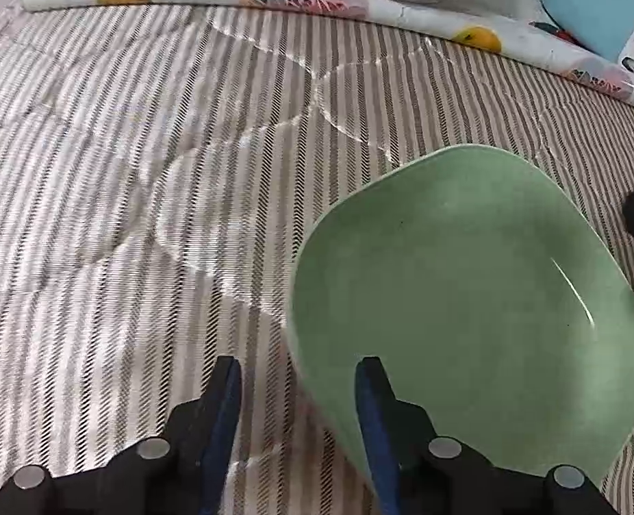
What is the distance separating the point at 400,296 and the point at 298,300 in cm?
5.2

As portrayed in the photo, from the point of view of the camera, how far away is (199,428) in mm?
83

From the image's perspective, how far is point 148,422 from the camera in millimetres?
139

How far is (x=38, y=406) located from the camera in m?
0.13

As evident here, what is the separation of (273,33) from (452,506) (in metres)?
0.26

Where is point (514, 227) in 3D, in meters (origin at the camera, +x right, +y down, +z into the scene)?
(0.091, -0.014, 0.178)

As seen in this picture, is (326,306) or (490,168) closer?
(326,306)

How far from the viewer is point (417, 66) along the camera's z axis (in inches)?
9.61

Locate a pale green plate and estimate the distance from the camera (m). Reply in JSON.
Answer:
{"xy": [470, 307], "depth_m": 0.168}

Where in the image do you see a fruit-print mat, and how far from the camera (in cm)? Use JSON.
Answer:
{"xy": [374, 6], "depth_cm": 24.1}

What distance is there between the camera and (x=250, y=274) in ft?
0.56

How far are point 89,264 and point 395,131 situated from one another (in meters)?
0.17

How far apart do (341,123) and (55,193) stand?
148 millimetres

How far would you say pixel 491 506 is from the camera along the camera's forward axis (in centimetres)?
6.0

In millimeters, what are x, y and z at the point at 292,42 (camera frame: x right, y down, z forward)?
(-14, -132, 235)

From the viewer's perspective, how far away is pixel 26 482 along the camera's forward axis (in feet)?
0.19

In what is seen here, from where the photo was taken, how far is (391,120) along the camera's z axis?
0.22m

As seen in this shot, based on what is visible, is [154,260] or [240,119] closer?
[154,260]

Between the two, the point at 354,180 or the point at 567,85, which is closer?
the point at 354,180
